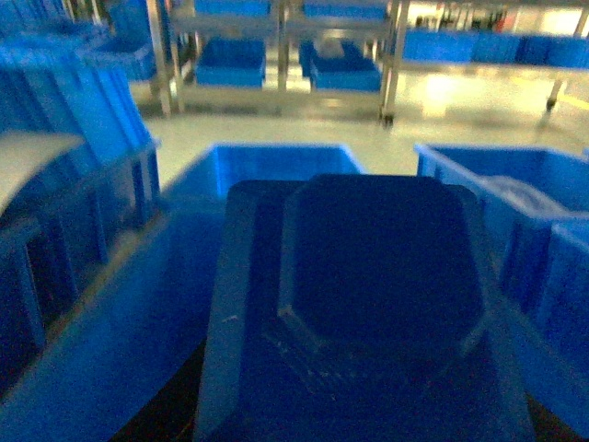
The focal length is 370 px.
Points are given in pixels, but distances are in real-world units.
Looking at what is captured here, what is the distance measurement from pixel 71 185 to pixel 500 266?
0.62m

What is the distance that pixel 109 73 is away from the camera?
2.238 feet

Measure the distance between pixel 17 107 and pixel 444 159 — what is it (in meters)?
0.70

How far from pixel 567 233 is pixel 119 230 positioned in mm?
693

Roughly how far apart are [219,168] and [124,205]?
0.800 feet

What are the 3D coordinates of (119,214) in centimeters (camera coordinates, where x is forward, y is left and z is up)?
(68.3, 33.8, 3.0)

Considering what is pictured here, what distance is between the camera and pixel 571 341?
0.42 meters

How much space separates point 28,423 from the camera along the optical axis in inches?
7.60

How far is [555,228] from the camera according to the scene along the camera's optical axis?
44.4 cm

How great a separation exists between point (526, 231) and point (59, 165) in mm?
632

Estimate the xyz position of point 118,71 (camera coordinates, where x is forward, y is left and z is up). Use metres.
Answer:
(0.712, 0.356, 0.307)

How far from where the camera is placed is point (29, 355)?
0.43 metres

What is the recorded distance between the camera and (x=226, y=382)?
0.217 ft

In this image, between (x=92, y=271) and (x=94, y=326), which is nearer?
(x=94, y=326)

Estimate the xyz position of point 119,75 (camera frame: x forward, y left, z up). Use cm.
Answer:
(71.5, 35.5, 30.1)

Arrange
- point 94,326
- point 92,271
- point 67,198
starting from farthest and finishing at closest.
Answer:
point 92,271 → point 67,198 → point 94,326

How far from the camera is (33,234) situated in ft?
1.34

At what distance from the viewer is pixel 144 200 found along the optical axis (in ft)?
2.60

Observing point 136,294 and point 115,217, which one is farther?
point 115,217

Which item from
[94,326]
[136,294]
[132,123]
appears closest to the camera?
[94,326]

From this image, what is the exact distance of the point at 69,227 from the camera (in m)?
0.51

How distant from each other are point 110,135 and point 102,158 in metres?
0.07

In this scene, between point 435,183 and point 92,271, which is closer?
point 435,183
